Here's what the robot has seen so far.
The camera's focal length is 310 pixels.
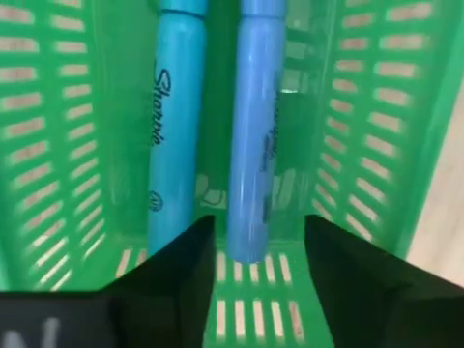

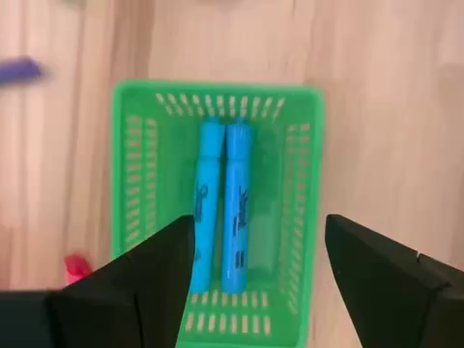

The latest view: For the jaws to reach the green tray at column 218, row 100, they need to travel 2.0 centimeters to the left, 3.4 centimeters up and 9.3 centimeters forward.
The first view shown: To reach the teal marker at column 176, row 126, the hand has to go left.
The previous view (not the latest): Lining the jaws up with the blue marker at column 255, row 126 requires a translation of 0.3 centimeters to the left and 3.6 centimeters up.
